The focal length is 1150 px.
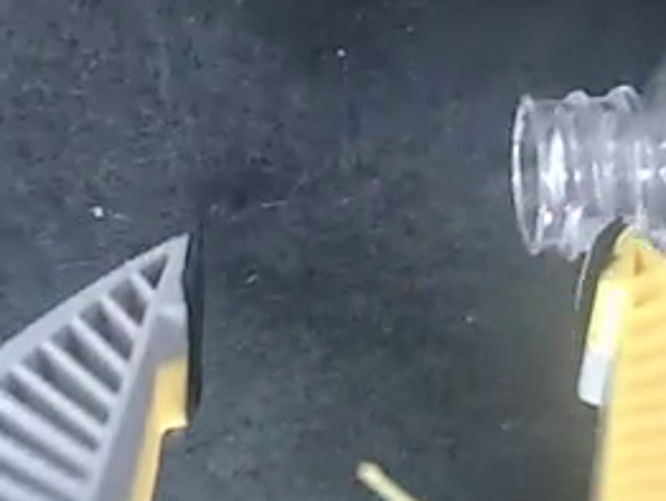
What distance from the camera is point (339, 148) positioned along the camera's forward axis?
0.158 m

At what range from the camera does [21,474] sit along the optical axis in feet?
0.316

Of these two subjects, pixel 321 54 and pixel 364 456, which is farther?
pixel 364 456

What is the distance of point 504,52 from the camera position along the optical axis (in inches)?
5.93

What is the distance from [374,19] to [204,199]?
0.035 metres

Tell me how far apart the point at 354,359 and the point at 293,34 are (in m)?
0.053

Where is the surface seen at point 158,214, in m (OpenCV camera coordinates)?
(-0.024, -0.005, 0.162)

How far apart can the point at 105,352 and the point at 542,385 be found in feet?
0.290

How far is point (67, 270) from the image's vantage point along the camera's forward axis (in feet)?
0.547

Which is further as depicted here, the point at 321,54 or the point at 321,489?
the point at 321,489

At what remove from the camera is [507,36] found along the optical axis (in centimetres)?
14.9

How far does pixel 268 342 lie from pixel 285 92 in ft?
0.133

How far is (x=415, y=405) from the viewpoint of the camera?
181 mm

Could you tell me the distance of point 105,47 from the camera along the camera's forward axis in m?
0.149

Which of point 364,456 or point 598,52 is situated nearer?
point 598,52

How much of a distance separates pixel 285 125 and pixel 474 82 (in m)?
0.026

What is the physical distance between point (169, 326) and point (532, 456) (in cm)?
8.9

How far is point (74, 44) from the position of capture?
0.488 ft

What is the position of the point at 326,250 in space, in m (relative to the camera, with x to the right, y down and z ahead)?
(-0.001, 0.000, 0.166)

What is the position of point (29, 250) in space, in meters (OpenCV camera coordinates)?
(-0.043, 0.000, 0.165)

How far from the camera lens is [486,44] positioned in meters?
0.150
